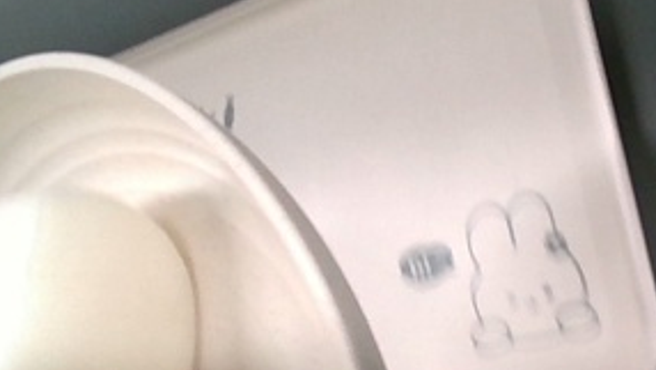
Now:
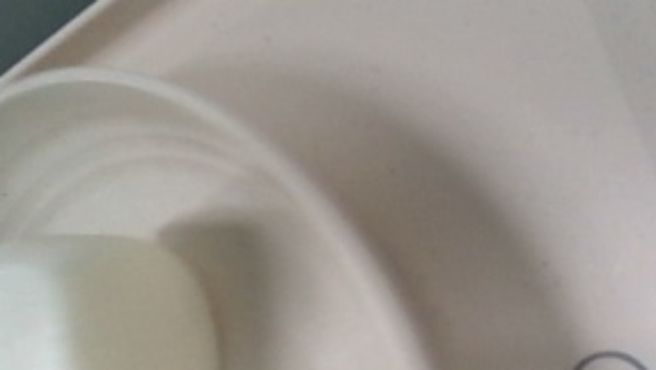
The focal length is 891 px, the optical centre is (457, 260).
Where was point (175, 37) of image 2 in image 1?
[327, 2]
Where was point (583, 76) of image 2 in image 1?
[535, 59]
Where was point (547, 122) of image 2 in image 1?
[515, 78]
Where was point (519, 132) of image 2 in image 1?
[502, 81]
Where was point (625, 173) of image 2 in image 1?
[548, 108]
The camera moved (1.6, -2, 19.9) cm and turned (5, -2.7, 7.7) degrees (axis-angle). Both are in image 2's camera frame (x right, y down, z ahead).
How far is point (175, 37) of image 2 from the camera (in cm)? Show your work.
Same point in image 1: (327, 2)
Lens distortion: small
With the camera's turn undone = (327, 2) rotated by (-5, 2.7, -7.7) degrees = (344, 102)
Parallax in x = 344 - 175 = 169 px
Pixels from centre = 344 - 457 = -113 px
Depth = (focal length * move right - pixels from centre * move ahead) / parallax = (891 * 1.6 - (-113) * 19.9) / 169 = (1425.6 - (-2248.7)) / 169 = 3674.3 / 169 = 21.7 cm
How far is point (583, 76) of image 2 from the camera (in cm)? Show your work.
Same point in image 1: (535, 59)
Lens distortion: small
With the camera's turn undone = (535, 59) rotated by (-5, 2.7, -7.7) degrees = (554, 127)
Parallax in y = 127 - 76 = 51 px
Pixels from centre = 127 - 260 = -133 px
Depth = (focal length * move down - pixels from centre * move ahead) / parallax = (891 * (-2) - (-133) * 19.9) / 51 = (-1782 - (-2646.7)) / 51 = 864.7 / 51 = 17.0 cm
